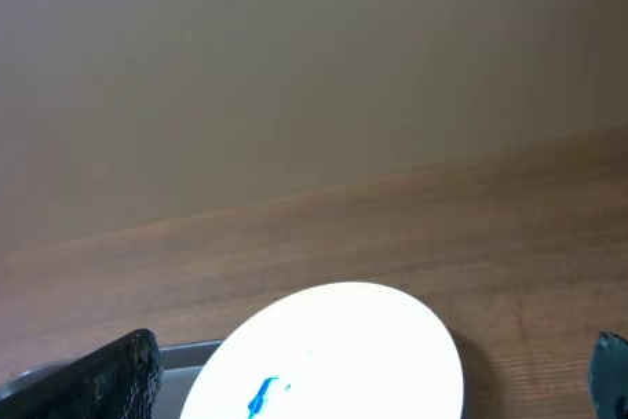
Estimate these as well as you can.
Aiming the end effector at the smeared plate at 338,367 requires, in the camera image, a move down.
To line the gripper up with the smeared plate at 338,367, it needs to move 1.1 inches left.
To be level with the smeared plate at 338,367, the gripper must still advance 6.6 inches.
